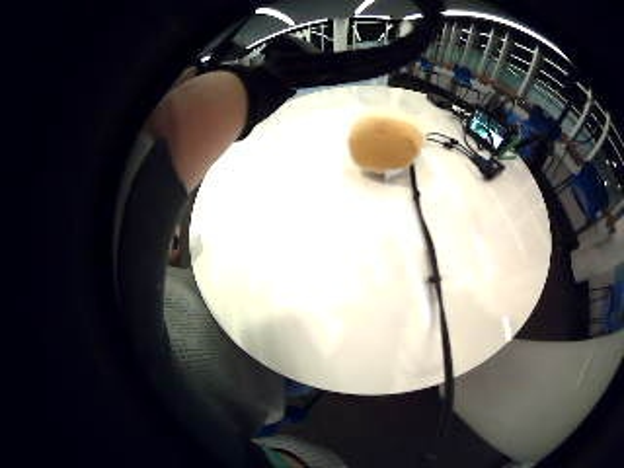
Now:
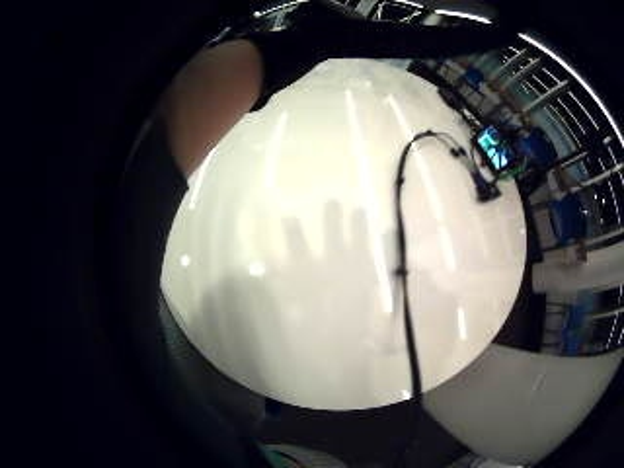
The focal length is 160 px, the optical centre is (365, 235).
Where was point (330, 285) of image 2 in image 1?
[342, 258]
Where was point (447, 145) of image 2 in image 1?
[440, 141]
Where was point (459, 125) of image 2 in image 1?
[450, 121]
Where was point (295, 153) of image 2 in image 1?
[310, 168]
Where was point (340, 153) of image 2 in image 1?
[344, 163]
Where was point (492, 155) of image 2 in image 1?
[486, 136]
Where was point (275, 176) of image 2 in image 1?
[296, 186]
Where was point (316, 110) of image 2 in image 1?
[322, 136]
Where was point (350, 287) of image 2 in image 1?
[360, 259]
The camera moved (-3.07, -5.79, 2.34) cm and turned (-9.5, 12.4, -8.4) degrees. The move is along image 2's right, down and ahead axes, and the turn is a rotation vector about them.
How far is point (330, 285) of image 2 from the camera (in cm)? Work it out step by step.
In image 1: (342, 258)
Lens distortion: small
Without the rotation = (342, 258) rotated by (9.5, -12.4, 8.4) degrees = (304, 225)
Disparity in y = 225 − 285 = -60 px
Pixels from centre = 225 − 235 = -10 px
Depth = (focal length × move down − pixels from centre × move ahead) ÷ disparity = (160 × (-5.79) − (-10) × 2.34) ÷ (-60) = (-926.4 − (-23.4)) ÷ (-60) = -903 ÷ (-60) = 15.1 cm
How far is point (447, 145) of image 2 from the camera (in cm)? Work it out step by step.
In image 1: (440, 141)
Lens distortion: too large to triangulate
Depth ≈ 29.3 cm
